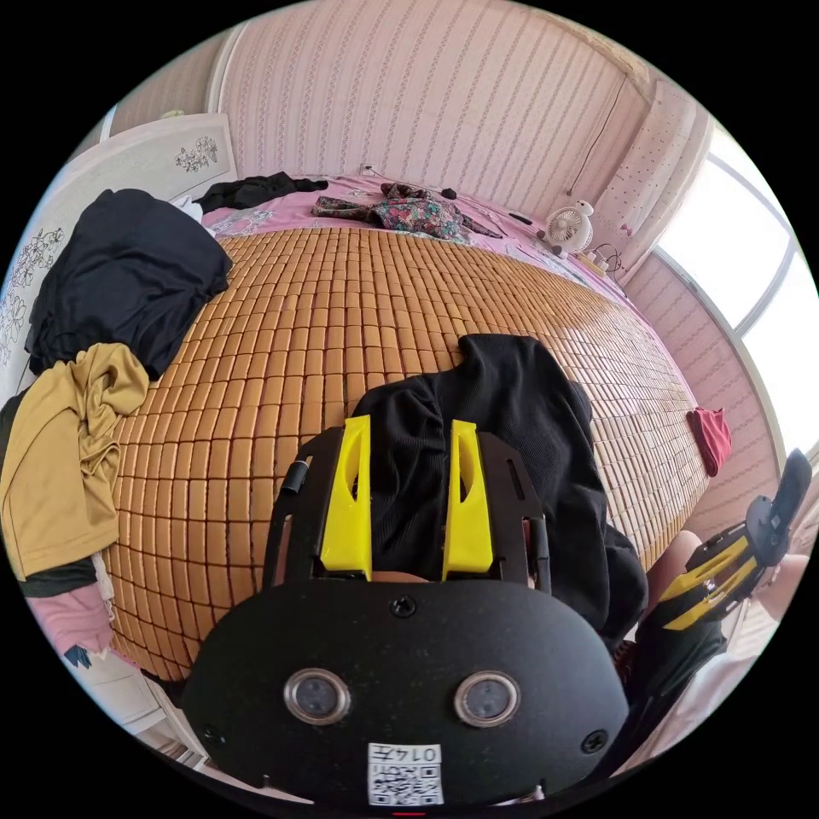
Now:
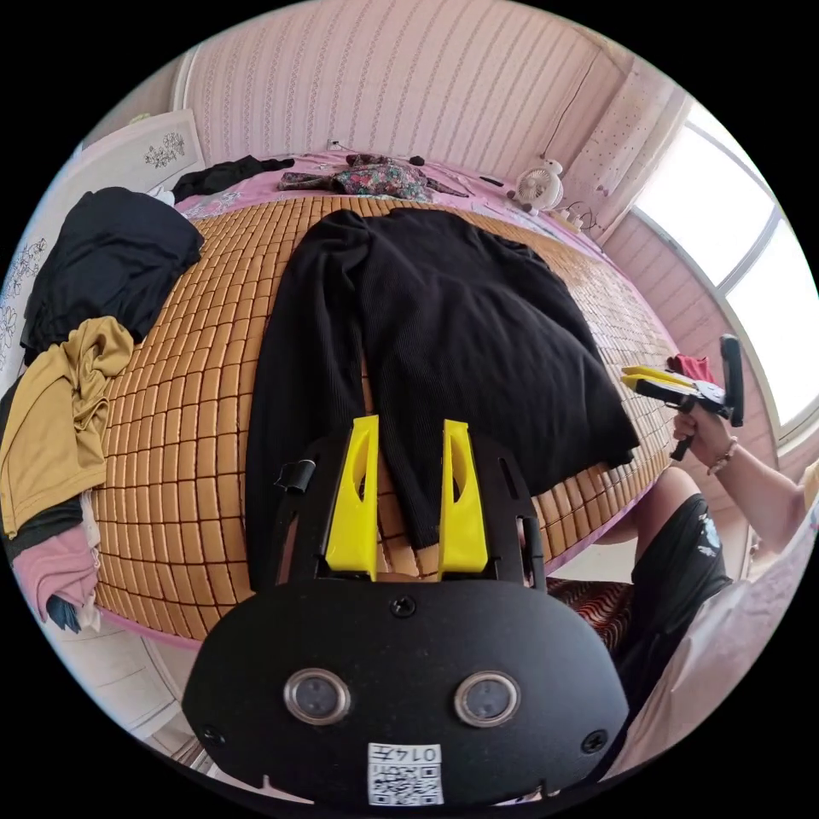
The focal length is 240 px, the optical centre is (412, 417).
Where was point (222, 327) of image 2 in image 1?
[252, 382]
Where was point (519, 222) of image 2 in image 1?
[551, 267]
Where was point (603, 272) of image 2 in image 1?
[628, 320]
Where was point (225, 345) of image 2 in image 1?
[257, 407]
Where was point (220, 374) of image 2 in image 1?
[253, 444]
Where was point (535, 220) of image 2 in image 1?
[564, 264]
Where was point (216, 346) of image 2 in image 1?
[246, 407]
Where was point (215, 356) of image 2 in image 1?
[246, 419]
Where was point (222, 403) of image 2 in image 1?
[257, 481]
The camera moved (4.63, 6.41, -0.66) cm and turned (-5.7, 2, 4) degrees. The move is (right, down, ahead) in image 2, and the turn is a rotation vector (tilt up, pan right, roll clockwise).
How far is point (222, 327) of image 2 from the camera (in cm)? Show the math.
In image 1: (252, 382)
Lens distortion: too large to triangulate
Depth ≈ 23.5 cm
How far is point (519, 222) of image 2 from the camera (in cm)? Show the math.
In image 1: (551, 267)
Lens distortion: too large to triangulate
Depth ≈ 65.9 cm
